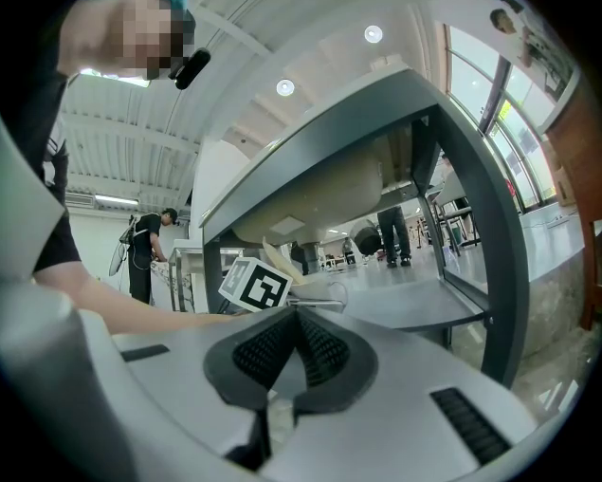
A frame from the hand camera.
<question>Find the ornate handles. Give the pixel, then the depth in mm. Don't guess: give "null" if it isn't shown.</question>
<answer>null</answer>
